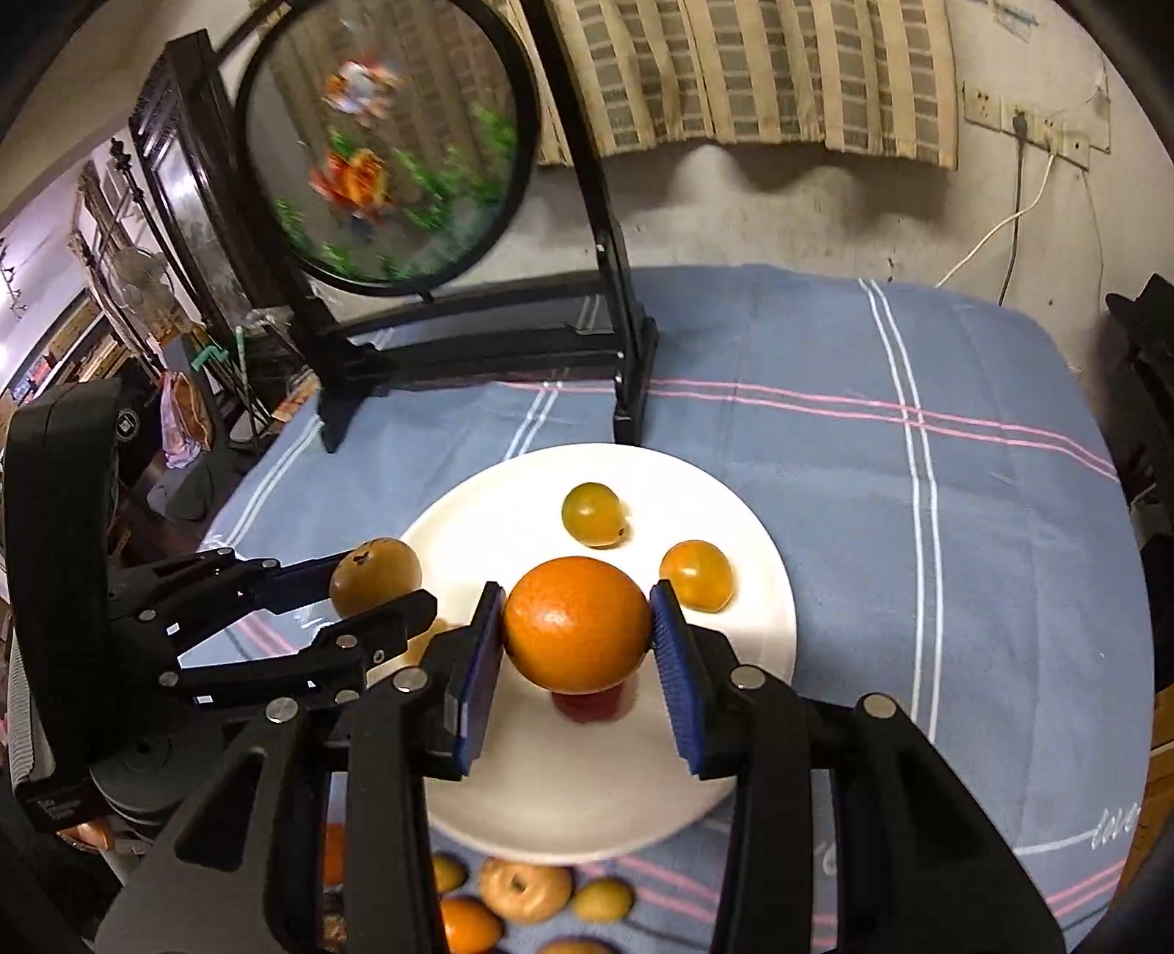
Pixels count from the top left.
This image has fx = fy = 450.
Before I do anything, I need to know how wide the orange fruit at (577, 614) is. about 3.6 cm
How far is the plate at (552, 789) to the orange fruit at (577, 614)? about 16.1 cm
